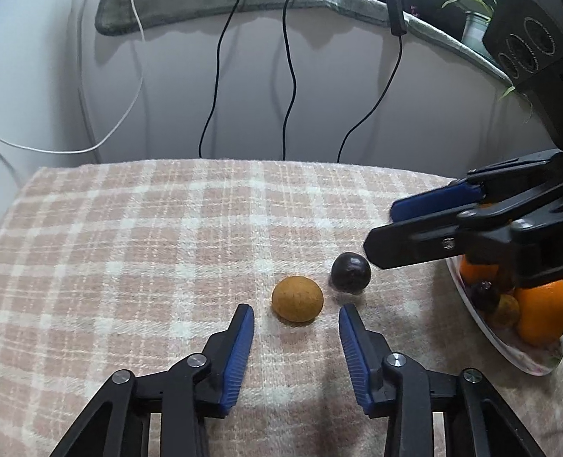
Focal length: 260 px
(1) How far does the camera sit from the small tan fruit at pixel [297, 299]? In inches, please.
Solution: 5.0 inches
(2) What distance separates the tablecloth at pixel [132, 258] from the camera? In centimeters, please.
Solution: 14.7 centimeters
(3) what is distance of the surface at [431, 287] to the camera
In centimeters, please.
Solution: 16.9 centimeters
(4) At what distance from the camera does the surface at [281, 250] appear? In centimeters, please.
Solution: 17.2 centimeters
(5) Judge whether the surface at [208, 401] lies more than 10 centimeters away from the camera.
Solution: No
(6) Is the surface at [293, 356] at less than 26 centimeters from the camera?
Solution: Yes
